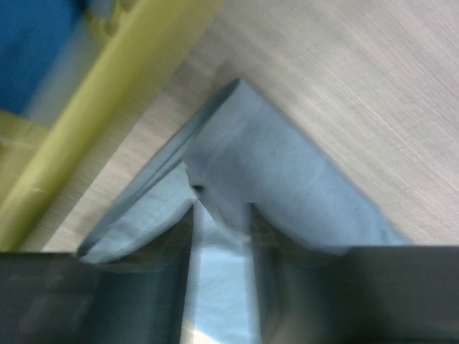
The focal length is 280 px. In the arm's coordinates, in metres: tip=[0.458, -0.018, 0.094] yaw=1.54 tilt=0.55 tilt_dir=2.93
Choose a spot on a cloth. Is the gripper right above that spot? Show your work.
Cloth: at (238, 154)
Going straight down, the gripper lands at: (213, 164)
Offset right in the image ≈ 0.020 m
Offset up in the image ≈ 0.008 m
Image right, in the arm's axes = (cos(yaw), sin(yaw)) = (cos(1.54), sin(1.54)) = (0.031, 1.000)
Image up, in the arm's axes = (-sin(yaw), cos(yaw)) = (-1.000, 0.031)
Move = offset right × image right + offset up × image up = 0.020 × (0.031, 1.000) + 0.008 × (-1.000, 0.031) = (-0.007, 0.020) m
Goal = tip + move = (0.458, -0.018) + (-0.007, 0.020) = (0.451, 0.002) m
Distance to move = √((-0.007)² + 0.020²) = 0.021 m
Lined up (within 0.02 m)? 0.021 ≥ 0.02, so no
